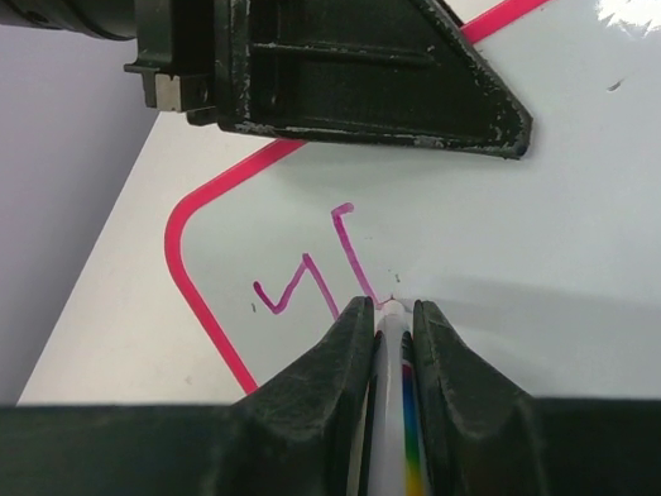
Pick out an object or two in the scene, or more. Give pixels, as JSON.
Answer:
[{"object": "rainbow-striped marker", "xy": [401, 427]}]

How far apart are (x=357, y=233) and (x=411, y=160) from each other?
3.1 cm

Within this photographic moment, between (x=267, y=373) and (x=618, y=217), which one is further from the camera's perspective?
(x=267, y=373)

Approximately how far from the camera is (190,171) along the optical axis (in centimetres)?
55.9

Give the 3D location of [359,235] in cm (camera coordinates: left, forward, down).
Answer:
(-1.0, 18.1, -0.4)

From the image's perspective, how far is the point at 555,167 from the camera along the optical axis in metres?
0.152

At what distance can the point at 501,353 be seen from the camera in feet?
0.545

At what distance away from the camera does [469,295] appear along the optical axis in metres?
0.168

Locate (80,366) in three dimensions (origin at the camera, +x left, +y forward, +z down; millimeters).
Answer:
(241, 569, 115)

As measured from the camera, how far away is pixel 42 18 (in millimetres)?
179

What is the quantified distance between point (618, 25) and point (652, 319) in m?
0.084

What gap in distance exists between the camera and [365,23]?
147mm

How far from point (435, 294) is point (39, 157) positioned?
1.822 feet

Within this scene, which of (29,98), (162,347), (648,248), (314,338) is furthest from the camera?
(29,98)

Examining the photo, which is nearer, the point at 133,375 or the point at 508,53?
the point at 508,53

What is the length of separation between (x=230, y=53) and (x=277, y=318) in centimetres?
9.2

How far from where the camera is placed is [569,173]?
0.151 m

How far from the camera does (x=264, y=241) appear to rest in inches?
7.60
